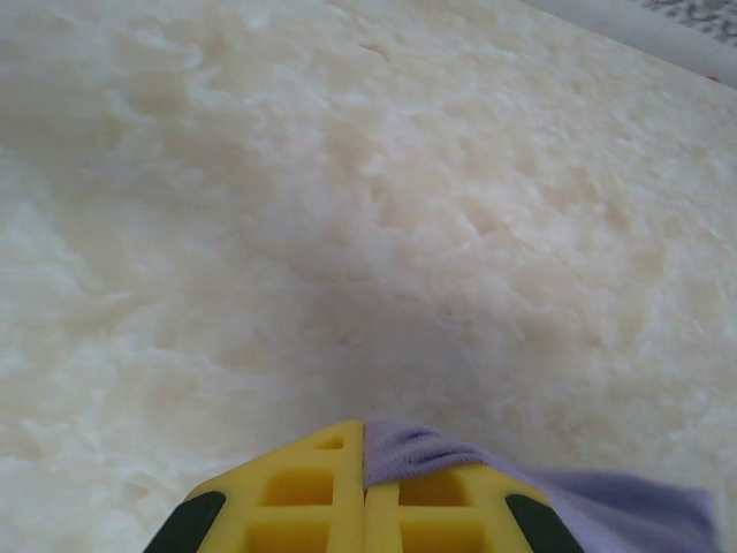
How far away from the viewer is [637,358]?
0.407 metres

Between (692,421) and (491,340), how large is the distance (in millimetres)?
234

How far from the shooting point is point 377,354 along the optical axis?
0.312 metres

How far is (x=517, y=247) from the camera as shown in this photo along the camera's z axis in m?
0.382

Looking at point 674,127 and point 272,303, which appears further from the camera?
point 674,127

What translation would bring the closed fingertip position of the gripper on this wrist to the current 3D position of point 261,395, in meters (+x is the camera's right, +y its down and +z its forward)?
(-0.061, 0.036, 0.183)

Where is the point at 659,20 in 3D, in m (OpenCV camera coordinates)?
(0.330, -0.288, 0.496)

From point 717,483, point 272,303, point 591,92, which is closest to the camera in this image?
point 272,303

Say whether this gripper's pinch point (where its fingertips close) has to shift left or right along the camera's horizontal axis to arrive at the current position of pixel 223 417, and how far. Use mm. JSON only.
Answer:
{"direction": "left", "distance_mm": 81}

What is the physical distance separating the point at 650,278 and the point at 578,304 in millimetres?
105

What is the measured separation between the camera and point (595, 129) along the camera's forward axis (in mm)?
456

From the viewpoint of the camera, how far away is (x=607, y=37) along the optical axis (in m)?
0.503

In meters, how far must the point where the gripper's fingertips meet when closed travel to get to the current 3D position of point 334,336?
0.210

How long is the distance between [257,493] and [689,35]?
26.63 inches

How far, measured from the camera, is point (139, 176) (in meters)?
0.278

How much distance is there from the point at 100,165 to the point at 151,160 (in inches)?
1.13

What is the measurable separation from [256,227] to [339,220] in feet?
0.195

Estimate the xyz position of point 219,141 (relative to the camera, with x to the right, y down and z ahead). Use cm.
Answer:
(-9.5, -9.3, 30.3)

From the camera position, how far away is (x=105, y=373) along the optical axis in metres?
0.248

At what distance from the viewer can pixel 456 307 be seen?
345 mm

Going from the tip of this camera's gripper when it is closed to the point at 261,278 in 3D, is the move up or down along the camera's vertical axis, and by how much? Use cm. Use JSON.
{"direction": "up", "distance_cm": 3.6}

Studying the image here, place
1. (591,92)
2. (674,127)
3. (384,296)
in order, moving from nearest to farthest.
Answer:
(384,296)
(591,92)
(674,127)

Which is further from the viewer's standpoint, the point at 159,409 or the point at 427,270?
the point at 427,270

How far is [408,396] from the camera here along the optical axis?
1.028ft

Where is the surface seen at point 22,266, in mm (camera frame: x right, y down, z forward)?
(-184, -7, 244)

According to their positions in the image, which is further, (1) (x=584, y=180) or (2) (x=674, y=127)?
(2) (x=674, y=127)

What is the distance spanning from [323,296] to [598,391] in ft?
0.828
